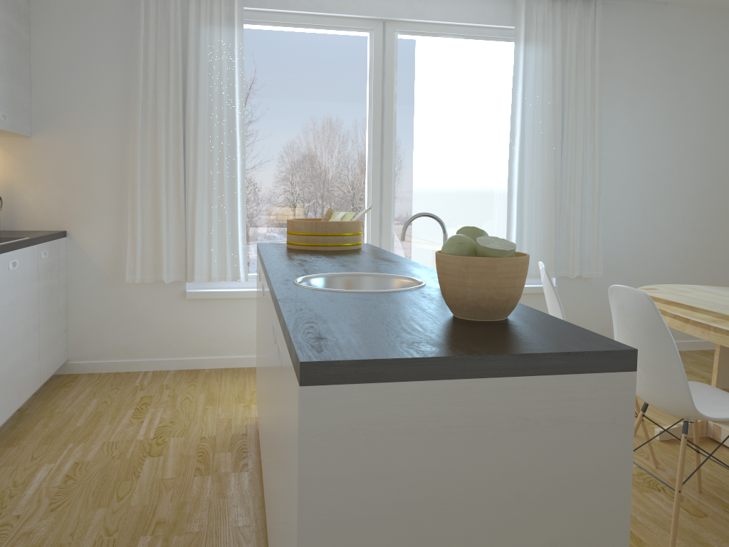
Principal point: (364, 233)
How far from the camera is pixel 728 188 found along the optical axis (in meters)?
5.07

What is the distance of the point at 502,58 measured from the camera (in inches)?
186

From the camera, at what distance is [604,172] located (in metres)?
4.85

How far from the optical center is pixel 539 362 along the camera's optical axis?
42.7 inches

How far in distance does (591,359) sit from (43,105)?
13.0 ft

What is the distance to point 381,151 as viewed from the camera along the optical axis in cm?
461

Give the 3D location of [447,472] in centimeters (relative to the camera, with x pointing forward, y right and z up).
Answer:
(106, 14, -40)

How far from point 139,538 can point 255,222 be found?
2.52m

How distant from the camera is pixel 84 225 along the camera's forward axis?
4.14 meters

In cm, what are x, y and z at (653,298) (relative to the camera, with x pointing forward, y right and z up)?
(310, 142, -32)

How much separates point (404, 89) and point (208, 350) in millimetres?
2321

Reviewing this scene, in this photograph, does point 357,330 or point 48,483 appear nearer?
point 357,330

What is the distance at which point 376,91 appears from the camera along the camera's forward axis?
4.52 meters

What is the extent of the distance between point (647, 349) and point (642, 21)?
3488 millimetres

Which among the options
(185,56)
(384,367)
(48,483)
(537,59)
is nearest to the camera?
(384,367)

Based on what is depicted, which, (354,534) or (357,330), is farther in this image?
(357,330)

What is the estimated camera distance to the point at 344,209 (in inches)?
180

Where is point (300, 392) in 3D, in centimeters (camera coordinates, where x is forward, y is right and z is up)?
(101, -10, -25)

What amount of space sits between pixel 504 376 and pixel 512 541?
0.96 ft

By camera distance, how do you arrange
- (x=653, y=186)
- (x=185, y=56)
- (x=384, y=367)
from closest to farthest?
(x=384, y=367)
(x=185, y=56)
(x=653, y=186)

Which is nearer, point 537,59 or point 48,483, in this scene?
point 48,483

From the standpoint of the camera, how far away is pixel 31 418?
335 centimetres

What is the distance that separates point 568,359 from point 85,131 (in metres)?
3.82
